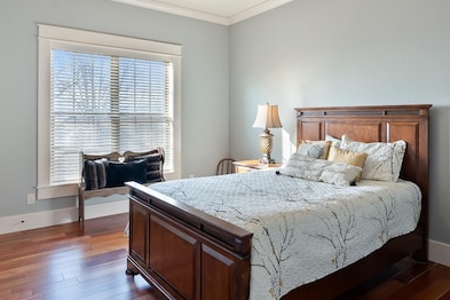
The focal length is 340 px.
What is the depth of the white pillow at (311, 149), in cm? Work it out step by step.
Edges: (297, 146), (328, 152)
True size ≈ 32.0 cm
Apparent size = √((328 - 297)² + (152 - 146)²) = 32 px
Distance from the camera = focal length · true size / apparent size = 340 · 32.0 / 32 = 340.0 cm
